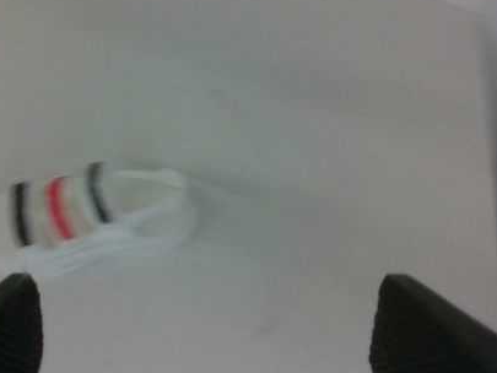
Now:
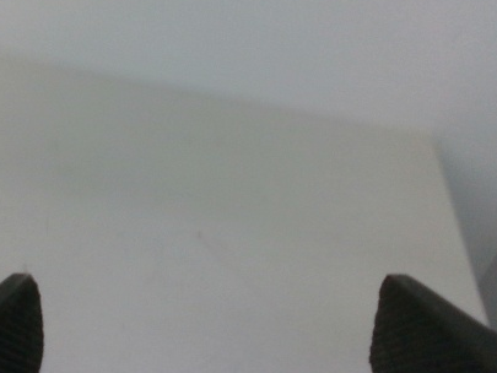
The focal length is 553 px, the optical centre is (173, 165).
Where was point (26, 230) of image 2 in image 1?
[31, 64]
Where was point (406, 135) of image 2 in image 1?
[451, 12]
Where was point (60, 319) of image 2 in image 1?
[61, 163]
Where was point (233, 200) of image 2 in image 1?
[254, 61]
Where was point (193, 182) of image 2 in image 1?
[214, 35]
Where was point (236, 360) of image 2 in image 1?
[231, 225]
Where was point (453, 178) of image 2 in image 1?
[486, 65]
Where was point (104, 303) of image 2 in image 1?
[107, 153]
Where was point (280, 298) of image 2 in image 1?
[285, 171]
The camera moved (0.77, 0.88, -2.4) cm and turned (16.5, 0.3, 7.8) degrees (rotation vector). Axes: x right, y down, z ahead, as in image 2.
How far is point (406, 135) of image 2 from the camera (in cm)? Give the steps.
Same point in image 1: (451, 12)
Lens distortion: small
With the camera's turn undone = (451, 12) rotated by (-16.5, -0.3, -7.8) degrees = (423, 141)
Shift in x = 423 − 406 = 17 px
Pixels from centre = 423 − 173 = 250 px
Depth = (focal length × move right − pixels from centre × move ahead) / shift = (553 × 0.77 − 250 × (-2.4)) / 17 = (425.81 − (-600)) / 17 = 1025.81 / 17 = 60.3 cm
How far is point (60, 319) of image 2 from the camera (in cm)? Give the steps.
Same point in image 1: (61, 163)
Lens distortion: small
With the camera's turn undone = (61, 163) rotated by (-16.5, -0.3, -7.8) degrees = (65, 343)
Shift in y = 343 − 319 = 24 px
Pixels from centre = 343 − 165 = 178 px
Depth = (focal length × move down − pixels from centre × move ahead) / shift = (553 × 0.88 − 178 × (-2.4)) / 24 = (486.64 − (-427.2)) / 24 = 913.84 / 24 = 38.1 cm
